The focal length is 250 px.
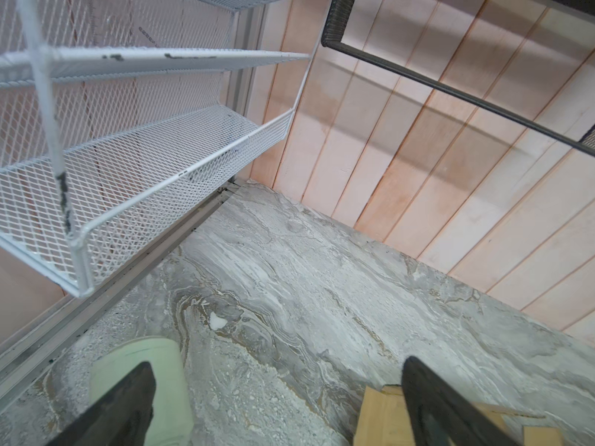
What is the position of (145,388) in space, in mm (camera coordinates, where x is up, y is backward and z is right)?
(-54, -82, -53)

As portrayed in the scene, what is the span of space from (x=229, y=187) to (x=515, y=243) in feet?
1.70

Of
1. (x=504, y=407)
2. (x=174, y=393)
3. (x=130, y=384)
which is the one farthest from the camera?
(x=504, y=407)

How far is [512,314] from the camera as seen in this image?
19.28 inches

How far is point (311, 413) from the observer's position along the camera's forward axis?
0.25 meters

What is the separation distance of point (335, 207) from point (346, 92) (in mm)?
196

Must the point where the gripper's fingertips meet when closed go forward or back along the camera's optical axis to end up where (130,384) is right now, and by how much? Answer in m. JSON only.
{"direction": "back", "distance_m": 0.017}

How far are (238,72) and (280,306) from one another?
0.35 metres

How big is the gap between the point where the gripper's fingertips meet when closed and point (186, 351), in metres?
0.20

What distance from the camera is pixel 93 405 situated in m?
0.07

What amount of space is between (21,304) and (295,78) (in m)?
0.45

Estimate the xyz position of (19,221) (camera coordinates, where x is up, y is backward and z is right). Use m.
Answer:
(0.001, -0.137, -0.168)

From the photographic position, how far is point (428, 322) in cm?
39.8

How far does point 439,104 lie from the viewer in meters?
0.40

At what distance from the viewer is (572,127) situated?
0.38 m

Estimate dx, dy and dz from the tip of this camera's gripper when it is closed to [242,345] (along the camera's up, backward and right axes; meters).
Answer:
(-0.073, -0.177, -0.053)

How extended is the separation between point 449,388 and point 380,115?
41.9cm

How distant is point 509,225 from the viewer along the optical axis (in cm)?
45.5

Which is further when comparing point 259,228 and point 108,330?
point 259,228

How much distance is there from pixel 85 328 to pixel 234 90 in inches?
14.94

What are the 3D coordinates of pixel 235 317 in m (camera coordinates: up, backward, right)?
(-0.105, -0.290, -0.074)

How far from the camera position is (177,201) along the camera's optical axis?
0.19 meters

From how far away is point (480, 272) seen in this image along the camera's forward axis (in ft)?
1.65

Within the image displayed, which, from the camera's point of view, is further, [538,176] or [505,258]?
[505,258]

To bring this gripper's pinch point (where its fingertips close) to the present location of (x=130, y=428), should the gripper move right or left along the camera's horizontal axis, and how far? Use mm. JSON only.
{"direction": "left", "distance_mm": 44}

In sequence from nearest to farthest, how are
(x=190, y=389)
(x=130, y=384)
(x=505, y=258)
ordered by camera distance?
(x=130, y=384) < (x=190, y=389) < (x=505, y=258)

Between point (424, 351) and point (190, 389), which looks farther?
point (424, 351)
